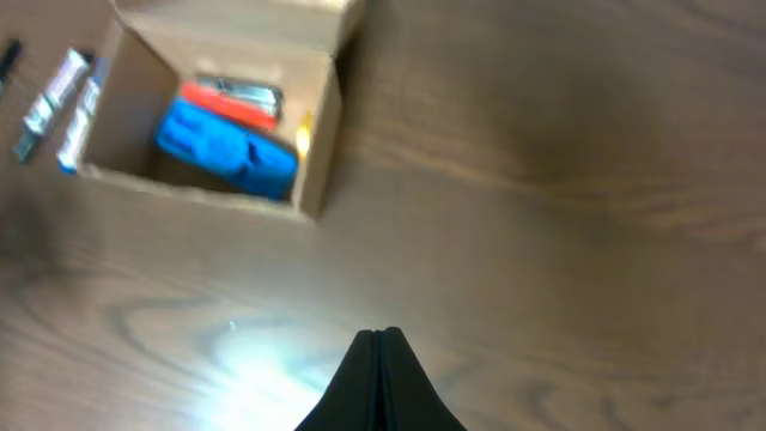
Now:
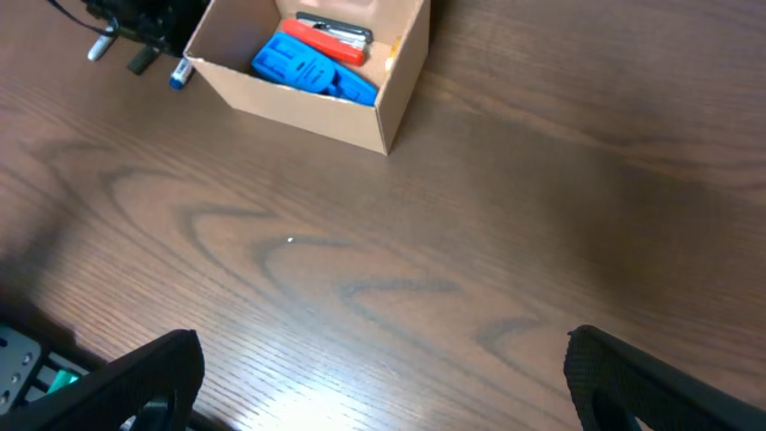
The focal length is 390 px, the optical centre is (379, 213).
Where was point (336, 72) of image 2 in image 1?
[250, 144]
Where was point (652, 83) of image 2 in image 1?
[560, 117]
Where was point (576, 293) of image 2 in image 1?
[508, 335]
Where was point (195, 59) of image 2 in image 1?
[89, 168]
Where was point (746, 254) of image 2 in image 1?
[647, 275]
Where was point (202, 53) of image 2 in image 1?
[96, 155]
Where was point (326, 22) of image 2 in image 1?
[229, 81]
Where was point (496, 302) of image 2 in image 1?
[438, 355]
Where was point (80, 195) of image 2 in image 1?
out of view
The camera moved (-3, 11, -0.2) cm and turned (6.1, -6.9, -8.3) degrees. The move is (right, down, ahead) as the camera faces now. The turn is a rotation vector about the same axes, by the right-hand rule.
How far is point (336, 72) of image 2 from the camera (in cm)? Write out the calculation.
In image 1: (250, 144)
Lens distortion: small
With the camera's turn undone = (250, 144) rotated by (-6.1, 6.9, 8.3) degrees = (309, 174)
Disparity in y = 174 - 72 = 102 px
Pixels from centre = 174 - 213 = -39 px
Depth = (focal length * move down - pixels from centre * move ahead) / disparity = (390 * 11 - (-39) * (-0.2)) / 102 = (4290 - 7.8) / 102 = 4282.2 / 102 = 42.0 cm
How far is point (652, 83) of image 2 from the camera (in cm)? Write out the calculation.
In image 1: (560, 117)
Lens distortion: small
With the camera's turn undone = (560, 117) rotated by (-6.1, 6.9, 8.3) degrees = (627, 187)
Disparity in y = 187 - 83 = 104 px
Pixels from centre = 187 - 213 = -26 px
Depth = (focal length * move down - pixels from centre * move ahead) / disparity = (390 * 11 - (-26) * (-0.2)) / 104 = (4290 - 5.2) / 104 = 4284.8 / 104 = 41.2 cm
